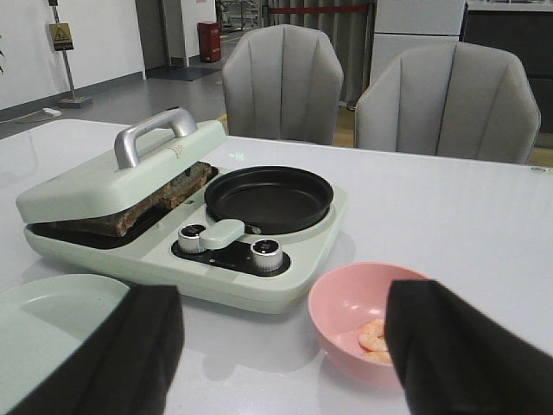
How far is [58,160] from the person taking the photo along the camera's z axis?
0.861 meters

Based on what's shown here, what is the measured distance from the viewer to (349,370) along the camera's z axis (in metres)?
0.342

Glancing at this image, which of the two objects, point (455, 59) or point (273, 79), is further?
point (273, 79)

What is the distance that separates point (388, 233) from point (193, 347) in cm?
31.7

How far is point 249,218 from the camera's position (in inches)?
20.48

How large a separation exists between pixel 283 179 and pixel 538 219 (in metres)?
0.382

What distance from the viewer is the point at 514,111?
43.50 inches

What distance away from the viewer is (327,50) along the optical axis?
1695 millimetres

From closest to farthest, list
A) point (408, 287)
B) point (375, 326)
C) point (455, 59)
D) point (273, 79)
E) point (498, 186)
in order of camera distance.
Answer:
point (408, 287) → point (375, 326) → point (498, 186) → point (455, 59) → point (273, 79)

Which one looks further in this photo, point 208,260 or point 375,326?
point 208,260

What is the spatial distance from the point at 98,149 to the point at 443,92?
0.954m

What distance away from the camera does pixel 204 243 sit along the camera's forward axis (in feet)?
1.318

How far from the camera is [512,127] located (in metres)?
1.109

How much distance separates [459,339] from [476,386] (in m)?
0.011

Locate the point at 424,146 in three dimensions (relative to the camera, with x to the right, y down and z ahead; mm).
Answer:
(454, -154, 1289)

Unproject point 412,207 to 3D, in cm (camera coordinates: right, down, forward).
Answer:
(21.7, 1.5, 66.9)

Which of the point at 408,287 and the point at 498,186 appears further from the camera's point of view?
the point at 498,186

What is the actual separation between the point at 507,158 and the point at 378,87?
397mm

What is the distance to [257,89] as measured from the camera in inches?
70.13

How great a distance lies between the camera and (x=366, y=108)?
48.70 inches

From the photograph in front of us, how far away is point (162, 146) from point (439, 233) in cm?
39.4

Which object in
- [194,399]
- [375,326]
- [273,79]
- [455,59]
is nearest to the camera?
[194,399]

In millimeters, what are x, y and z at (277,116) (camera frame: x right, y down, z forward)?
(15, -352, 1839)
